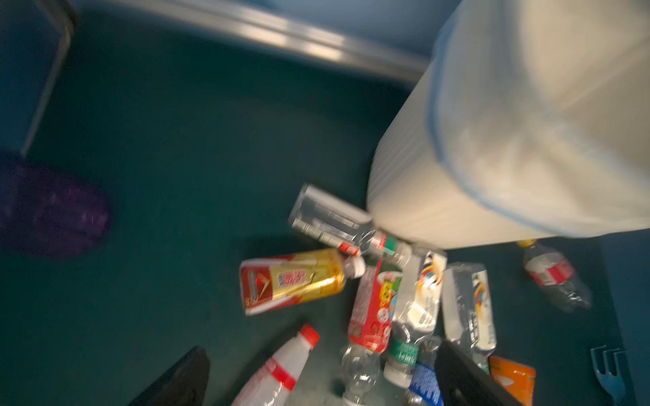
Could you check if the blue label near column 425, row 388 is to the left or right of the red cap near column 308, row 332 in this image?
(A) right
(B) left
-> A
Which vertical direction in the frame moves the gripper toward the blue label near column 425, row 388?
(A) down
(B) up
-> A
